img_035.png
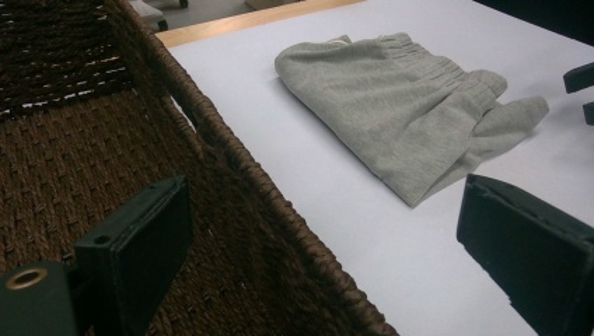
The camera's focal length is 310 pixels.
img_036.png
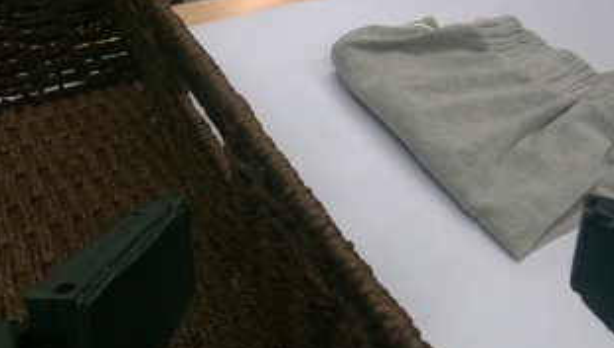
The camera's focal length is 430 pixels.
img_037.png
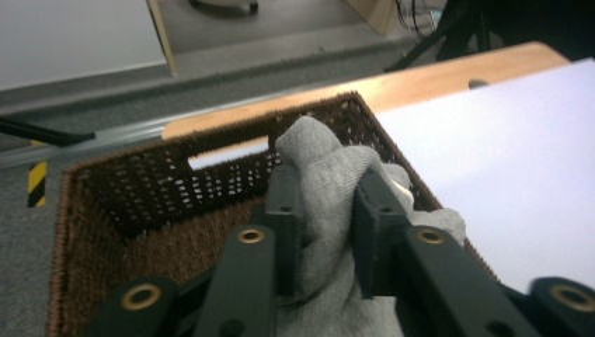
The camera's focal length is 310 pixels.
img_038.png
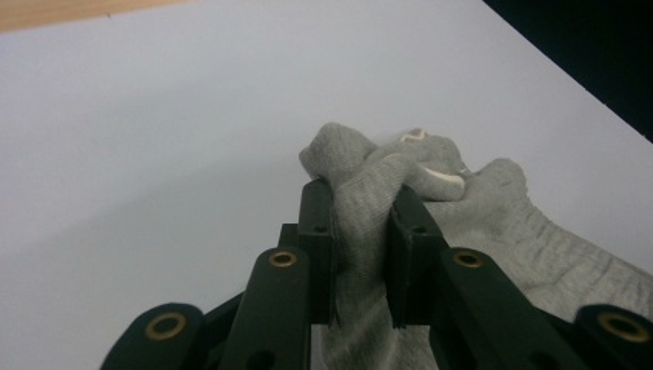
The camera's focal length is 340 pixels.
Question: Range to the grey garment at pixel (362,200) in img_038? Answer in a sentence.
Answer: Seen from the camera, the grey garment at pixel (362,200) in img_038 lies at a depth of 0.092 m.

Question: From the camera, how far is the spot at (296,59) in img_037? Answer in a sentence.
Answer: The z-distance from the camera to the spot at (296,59) in img_037 is 1.575 m.

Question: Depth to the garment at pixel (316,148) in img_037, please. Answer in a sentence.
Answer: The garment at pixel (316,148) in img_037 sits 0.104 m from the camera.

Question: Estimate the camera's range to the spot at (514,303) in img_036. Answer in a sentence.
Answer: From where the picture was taken, the spot at (514,303) in img_036 is about 0.220 m away.

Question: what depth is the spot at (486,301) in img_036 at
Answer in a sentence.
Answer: Relative to the camera, the spot at (486,301) in img_036 sits at a depth of 0.222 m.

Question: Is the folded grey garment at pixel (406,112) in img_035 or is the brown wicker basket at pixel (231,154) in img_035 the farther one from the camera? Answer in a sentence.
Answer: Comparing the brown wicker basket at pixel (231,154) in img_035 and the folded grey garment at pixel (406,112) in img_035, the more distant object is the folded grey garment.

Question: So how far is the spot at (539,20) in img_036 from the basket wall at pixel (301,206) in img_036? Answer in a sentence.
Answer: The vector from the spot at (539,20) in img_036 to the basket wall at pixel (301,206) in img_036 has a length of 0.457 m.

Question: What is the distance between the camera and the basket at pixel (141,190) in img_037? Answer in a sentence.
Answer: The basket at pixel (141,190) in img_037 appears at a camera distance of 0.274 m.

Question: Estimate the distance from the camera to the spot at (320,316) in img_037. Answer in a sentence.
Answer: The spot at (320,316) in img_037 appears at a camera distance of 0.093 m.

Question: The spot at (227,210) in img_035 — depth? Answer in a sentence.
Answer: Seen from the camera, the spot at (227,210) in img_035 lies at a depth of 0.165 m.

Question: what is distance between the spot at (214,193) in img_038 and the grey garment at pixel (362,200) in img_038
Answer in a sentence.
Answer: Going straight from the spot at (214,193) in img_038 to the grey garment at pixel (362,200) in img_038 covers 0.127 m.

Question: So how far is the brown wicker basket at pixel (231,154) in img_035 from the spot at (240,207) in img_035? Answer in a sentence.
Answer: The brown wicker basket at pixel (231,154) in img_035 and the spot at (240,207) in img_035 are 0.032 m apart.

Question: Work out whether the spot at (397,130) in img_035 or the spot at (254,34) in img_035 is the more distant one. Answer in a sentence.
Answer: Measured from the camera, the farther of the spot at (397,130) in img_035 and the spot at (254,34) in img_035 is the spot at (254,34) in img_035.

